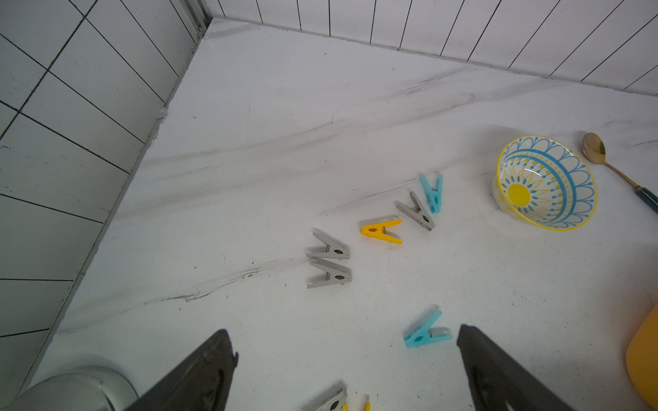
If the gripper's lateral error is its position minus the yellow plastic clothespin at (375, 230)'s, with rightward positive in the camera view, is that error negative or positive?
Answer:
negative
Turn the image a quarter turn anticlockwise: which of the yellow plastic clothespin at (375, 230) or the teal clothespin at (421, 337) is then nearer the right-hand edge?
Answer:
the teal clothespin
